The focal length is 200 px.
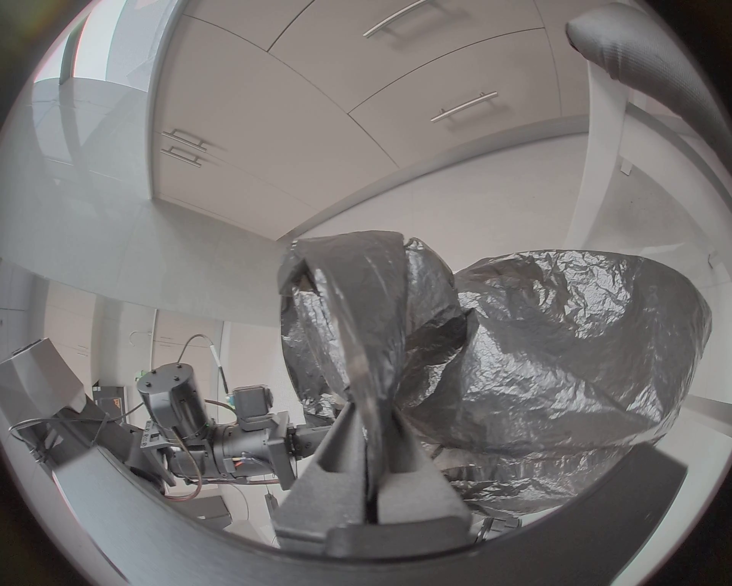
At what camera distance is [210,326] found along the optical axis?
1.78 metres

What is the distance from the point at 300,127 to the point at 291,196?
11.67 inches

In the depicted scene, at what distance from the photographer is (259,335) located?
3.706 ft

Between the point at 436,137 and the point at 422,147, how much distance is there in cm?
4.7

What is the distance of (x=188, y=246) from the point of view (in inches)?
25.96

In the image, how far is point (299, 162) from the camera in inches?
19.61

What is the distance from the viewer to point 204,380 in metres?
1.67

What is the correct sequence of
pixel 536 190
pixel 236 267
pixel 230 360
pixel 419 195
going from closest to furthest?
pixel 536 190
pixel 419 195
pixel 236 267
pixel 230 360

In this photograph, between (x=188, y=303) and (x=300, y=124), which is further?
(x=188, y=303)

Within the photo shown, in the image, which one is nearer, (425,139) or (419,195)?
(425,139)

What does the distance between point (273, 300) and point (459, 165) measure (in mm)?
996

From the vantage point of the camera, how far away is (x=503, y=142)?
0.40 m

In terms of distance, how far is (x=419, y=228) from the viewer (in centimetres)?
56.0

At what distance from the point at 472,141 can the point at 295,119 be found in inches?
18.11

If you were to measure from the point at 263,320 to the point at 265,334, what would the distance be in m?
0.20

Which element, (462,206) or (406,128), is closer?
(406,128)

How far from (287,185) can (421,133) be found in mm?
450

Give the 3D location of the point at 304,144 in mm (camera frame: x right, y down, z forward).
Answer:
(-165, -395, 436)

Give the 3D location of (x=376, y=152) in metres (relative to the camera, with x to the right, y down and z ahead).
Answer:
(0.028, -0.377, 0.459)

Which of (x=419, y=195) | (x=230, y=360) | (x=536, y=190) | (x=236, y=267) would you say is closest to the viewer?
(x=536, y=190)

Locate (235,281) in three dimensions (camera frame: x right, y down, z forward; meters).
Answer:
(-0.616, -0.056, 0.824)

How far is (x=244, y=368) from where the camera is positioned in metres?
1.21

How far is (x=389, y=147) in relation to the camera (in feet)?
1.45
